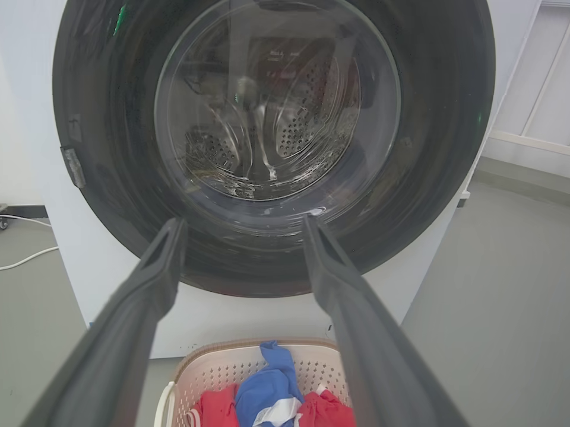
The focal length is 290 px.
- Which of the surface at (446, 245) and the surface at (305, 309) is at the greater distance from the camera?
[A] the surface at (305, 309)
[B] the surface at (446, 245)
- B
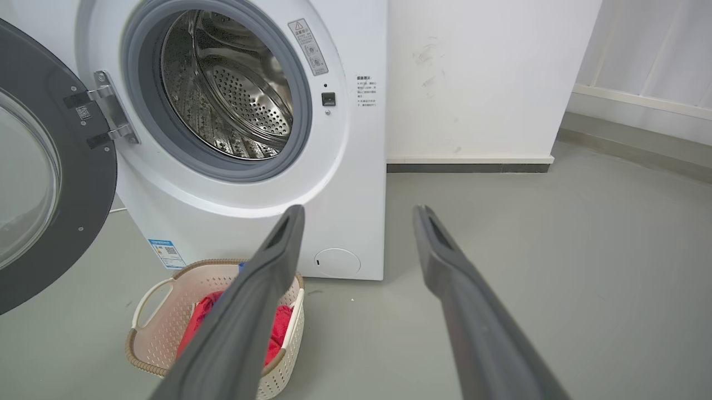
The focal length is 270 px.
- Which of the surface at (648, 123) and the surface at (56, 339) is at the greater distance from the camera?
[A] the surface at (648, 123)
[B] the surface at (56, 339)
- A
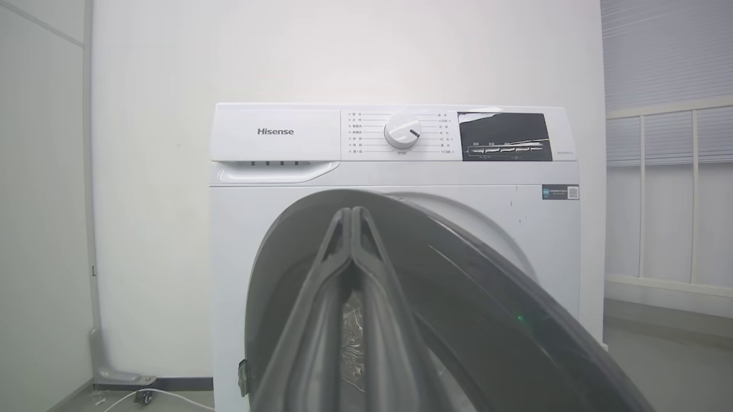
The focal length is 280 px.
- Which of the surface at (90, 35) and the surface at (668, 185) is at the greater distance from the camera?
[A] the surface at (668, 185)
[B] the surface at (90, 35)
- A
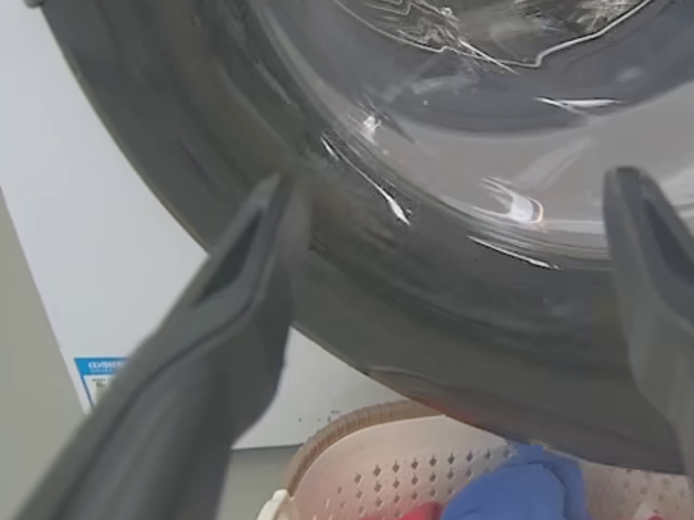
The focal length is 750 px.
- Which of the surface at (51, 151) and the surface at (52, 424) is at the greater distance from the camera?
[A] the surface at (51, 151)
[B] the surface at (52, 424)
- B
